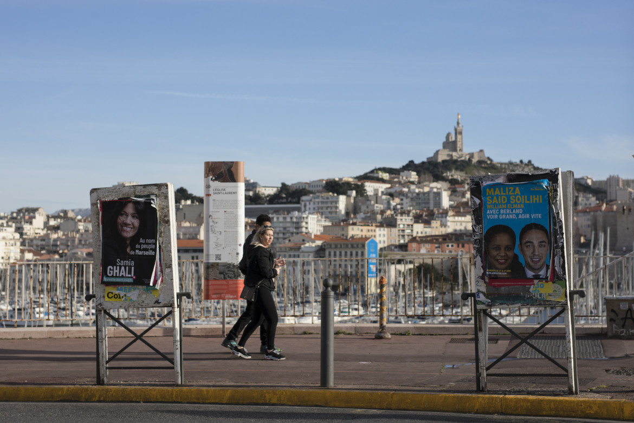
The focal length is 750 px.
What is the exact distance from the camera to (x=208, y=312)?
2927cm

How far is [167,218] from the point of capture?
21.4 ft

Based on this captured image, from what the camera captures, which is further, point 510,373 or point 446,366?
point 446,366

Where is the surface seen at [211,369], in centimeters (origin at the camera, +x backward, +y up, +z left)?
(-773, -163, 109)

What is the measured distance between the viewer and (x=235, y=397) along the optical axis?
20.3 feet

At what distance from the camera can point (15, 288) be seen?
11.6 m

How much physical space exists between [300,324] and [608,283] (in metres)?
4.60

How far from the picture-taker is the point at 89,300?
6.96 m

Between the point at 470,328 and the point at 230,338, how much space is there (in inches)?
147

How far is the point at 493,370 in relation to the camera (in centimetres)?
726

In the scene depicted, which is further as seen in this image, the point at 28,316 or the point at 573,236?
the point at 28,316

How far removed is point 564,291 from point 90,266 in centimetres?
881

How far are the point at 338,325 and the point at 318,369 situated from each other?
373 cm

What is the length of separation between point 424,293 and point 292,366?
412 centimetres

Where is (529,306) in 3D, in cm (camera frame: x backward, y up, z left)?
(-607, -77, -173)

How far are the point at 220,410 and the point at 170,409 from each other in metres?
0.42

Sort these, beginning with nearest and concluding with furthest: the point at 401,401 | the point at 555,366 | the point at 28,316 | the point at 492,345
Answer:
the point at 401,401 → the point at 555,366 → the point at 492,345 → the point at 28,316

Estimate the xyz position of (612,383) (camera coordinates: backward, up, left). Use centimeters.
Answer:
(-640, -147, -252)

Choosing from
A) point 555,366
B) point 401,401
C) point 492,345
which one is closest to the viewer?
point 401,401

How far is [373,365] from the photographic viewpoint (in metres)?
7.91

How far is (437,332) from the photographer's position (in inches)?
429

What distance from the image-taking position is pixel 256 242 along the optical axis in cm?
839
